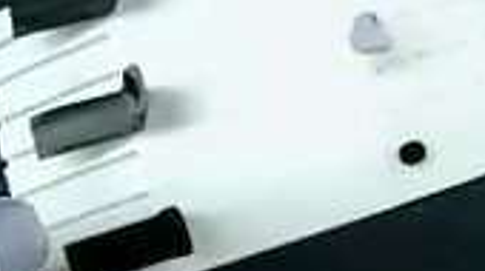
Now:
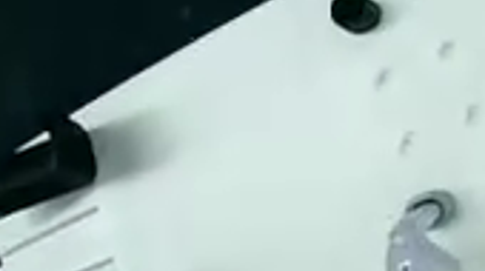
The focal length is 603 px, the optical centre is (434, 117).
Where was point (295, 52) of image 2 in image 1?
out of view
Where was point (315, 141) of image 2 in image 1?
out of view
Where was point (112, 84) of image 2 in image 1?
out of view
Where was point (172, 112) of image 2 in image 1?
out of view
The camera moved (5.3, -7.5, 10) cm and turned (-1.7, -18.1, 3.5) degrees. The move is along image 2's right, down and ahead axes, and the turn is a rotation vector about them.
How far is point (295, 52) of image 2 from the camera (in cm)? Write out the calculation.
Same point in image 1: out of view, so can't triangulate
Depth ~ 18.1 cm
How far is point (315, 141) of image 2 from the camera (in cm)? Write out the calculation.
Same point in image 1: out of view, so can't triangulate
Depth ~ 17.8 cm
